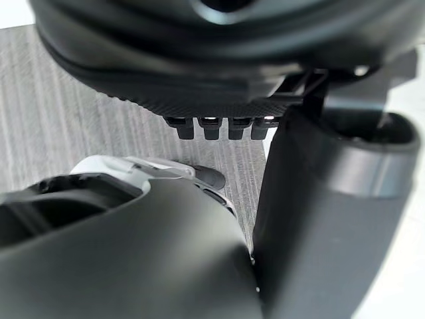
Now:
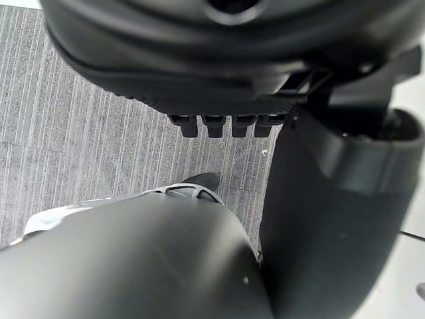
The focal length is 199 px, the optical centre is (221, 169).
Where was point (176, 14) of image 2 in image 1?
moved
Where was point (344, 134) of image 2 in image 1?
on the gripper
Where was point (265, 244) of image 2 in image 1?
on the gripper
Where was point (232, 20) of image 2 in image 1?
moved
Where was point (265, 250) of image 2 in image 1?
on the gripper
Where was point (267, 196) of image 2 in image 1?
on the gripper
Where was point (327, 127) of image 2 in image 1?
on the gripper
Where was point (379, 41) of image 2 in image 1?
on the gripper
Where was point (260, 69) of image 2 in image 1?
on the gripper
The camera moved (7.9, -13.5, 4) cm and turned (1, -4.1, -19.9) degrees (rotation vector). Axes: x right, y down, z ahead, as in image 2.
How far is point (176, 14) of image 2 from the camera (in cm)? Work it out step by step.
Same point in image 1: it moved, so can't triangulate
Depth ≈ 3.9 cm
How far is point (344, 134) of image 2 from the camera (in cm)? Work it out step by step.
Same point in image 1: it moves with the camera, so can't triangulate
Depth ≈ 4.2 cm
